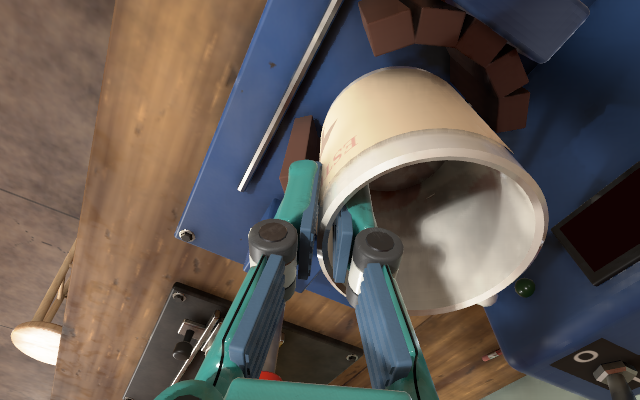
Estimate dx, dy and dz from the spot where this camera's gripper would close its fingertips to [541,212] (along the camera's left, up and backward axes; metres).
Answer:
(-0.069, -0.002, 0.027)

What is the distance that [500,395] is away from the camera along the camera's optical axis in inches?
21.36

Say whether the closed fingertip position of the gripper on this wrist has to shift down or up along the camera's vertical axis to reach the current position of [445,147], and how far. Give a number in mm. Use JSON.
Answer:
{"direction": "up", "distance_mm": 18}

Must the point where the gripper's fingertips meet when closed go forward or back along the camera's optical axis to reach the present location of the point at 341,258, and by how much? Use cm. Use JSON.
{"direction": "back", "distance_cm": 2.4}

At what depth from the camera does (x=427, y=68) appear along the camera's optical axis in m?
0.24

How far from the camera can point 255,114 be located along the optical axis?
0.27m

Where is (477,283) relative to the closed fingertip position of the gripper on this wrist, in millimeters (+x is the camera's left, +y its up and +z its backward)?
(-63, -32, -3)

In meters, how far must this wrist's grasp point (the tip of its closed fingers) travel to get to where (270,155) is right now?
0.17

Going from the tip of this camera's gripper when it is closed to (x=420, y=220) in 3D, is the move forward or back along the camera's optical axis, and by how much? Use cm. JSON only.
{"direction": "forward", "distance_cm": 4.9}

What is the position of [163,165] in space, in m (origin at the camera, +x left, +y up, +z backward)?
(0.150, 0.033, -0.325)

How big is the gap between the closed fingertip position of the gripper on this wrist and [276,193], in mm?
183

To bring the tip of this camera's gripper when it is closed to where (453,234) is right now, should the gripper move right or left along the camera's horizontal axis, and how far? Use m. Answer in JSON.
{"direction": "right", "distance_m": 0.063}

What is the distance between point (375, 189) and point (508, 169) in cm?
11.6

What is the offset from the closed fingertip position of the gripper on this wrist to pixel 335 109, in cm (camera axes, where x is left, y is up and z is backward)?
(-0.5, 4.7, -3.1)

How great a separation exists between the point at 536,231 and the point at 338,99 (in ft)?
0.35

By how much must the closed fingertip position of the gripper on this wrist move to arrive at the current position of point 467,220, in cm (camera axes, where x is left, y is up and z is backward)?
(-6.8, -0.8, -2.6)

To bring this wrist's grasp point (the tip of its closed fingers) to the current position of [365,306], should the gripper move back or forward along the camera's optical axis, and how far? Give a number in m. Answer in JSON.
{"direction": "back", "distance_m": 0.041}

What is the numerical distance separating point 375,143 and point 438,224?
0.08 m

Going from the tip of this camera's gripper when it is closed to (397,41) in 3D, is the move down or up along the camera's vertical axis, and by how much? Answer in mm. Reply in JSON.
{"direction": "up", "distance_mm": 72}

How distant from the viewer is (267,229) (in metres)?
0.10
